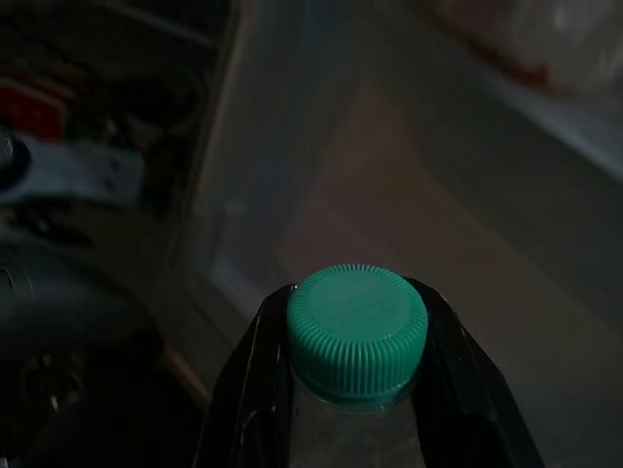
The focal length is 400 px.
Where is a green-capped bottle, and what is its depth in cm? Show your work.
Pixel: (357, 337)
Edge pixels: (292, 366), (417, 366)
Span in pixels = 417 - 292 = 125 px
Physical span ≈ 2.3 cm
Depth = focal length · physical span / span in pixels = 400 · 2.3 / 125 = 7.4 cm
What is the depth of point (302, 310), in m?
0.075
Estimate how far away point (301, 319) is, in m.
0.074
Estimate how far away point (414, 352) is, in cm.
7.1
